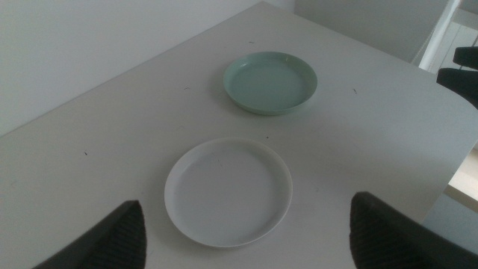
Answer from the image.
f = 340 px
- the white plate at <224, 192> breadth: 0.19 m
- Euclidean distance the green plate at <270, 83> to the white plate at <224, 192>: 0.29 m
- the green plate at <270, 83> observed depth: 0.71 m
